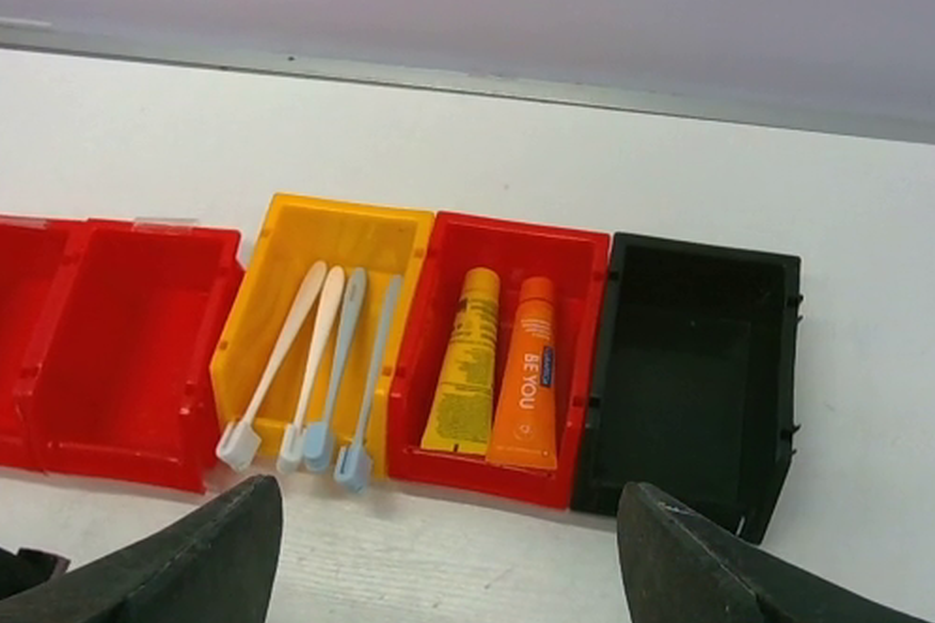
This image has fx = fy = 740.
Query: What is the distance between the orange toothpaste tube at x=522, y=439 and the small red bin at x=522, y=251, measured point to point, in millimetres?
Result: about 136 millimetres
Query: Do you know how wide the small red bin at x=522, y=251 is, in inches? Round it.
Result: about 5 inches
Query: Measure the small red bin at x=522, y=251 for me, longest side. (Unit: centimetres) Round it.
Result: about 18 centimetres
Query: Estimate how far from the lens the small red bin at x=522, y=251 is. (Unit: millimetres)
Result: about 519 millimetres
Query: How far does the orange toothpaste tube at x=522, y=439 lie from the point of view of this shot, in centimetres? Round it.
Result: about 48 centimetres
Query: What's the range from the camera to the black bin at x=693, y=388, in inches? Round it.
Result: about 21 inches
